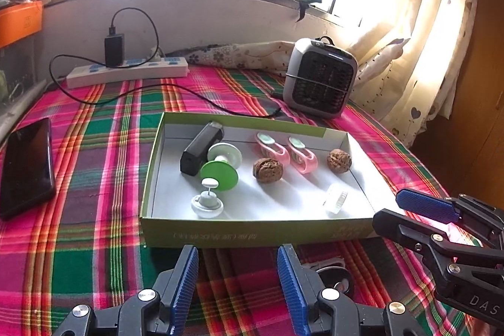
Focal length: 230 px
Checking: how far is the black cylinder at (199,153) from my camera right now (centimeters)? 20.4
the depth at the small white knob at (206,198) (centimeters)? 17.6
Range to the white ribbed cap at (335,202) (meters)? 0.202
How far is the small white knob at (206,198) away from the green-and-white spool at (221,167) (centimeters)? 3.2
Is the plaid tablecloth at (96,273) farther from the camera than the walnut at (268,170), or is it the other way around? walnut
